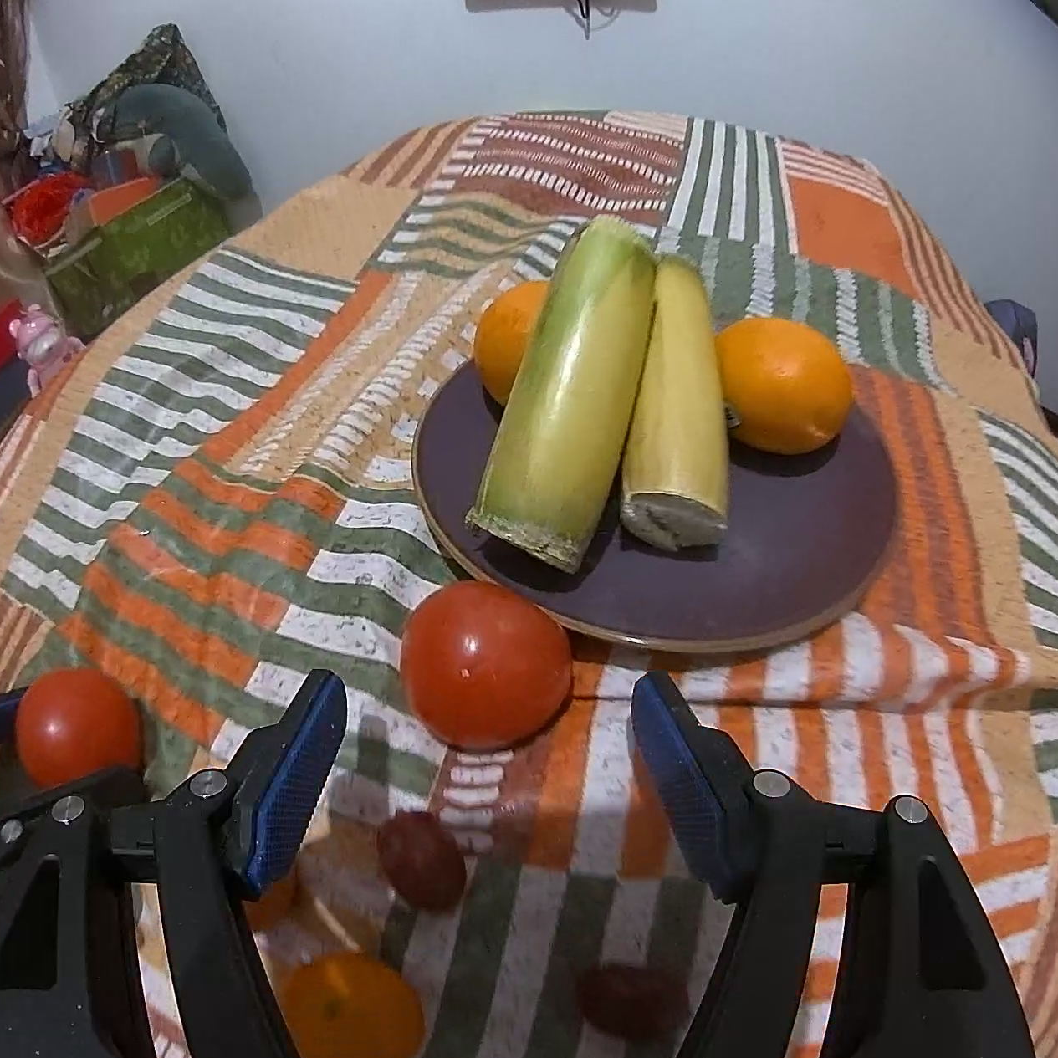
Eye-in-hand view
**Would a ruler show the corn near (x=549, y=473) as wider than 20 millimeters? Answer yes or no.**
yes

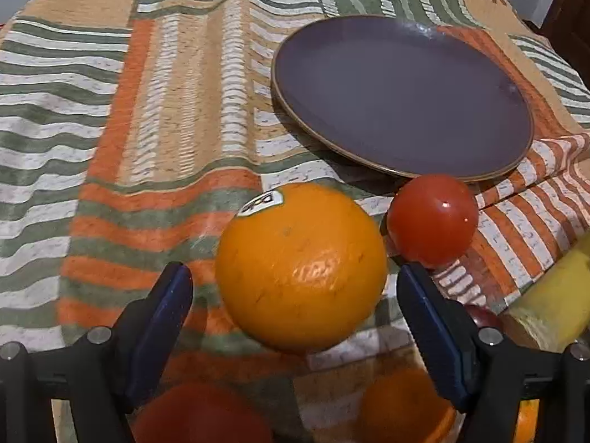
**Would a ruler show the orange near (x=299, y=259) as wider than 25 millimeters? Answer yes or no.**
yes

